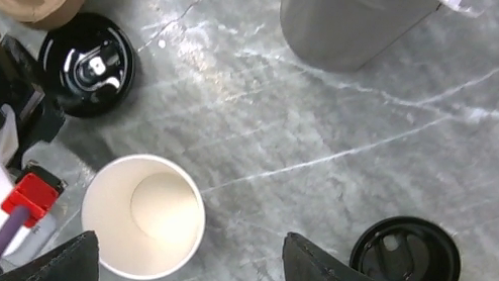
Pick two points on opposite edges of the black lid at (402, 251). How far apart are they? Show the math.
True size ≈ 8.6 cm
Edge pixels: (363, 235), (458, 275)
Apparent size = sqrt((458 - 363)^2 + (275 - 235)^2) = 103 px
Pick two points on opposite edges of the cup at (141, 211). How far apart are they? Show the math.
True size ≈ 8.8 cm
Edge pixels: (115, 160), (173, 272)
Apparent size = sqrt((173 - 115)^2 + (272 - 160)^2) = 126 px
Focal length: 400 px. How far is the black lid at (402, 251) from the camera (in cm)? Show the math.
Depth = focal length * true size / apparent size = 400 * 8.6 / 103 = 33.4 cm
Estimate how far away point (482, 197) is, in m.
0.346
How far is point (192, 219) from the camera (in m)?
0.367
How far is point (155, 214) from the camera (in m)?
0.371
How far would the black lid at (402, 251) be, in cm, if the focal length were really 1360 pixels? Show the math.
Depth = focal length * true size / apparent size = 1360 * 8.6 / 103 = 113.6 cm
